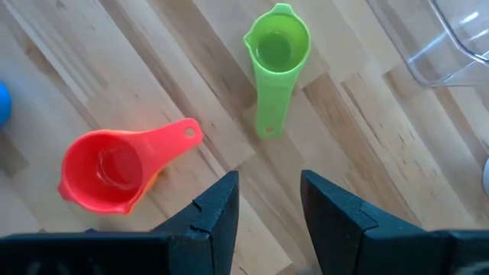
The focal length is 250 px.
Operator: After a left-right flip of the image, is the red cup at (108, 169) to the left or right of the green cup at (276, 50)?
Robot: right
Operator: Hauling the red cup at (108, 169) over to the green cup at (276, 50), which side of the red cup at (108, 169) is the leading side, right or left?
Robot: right
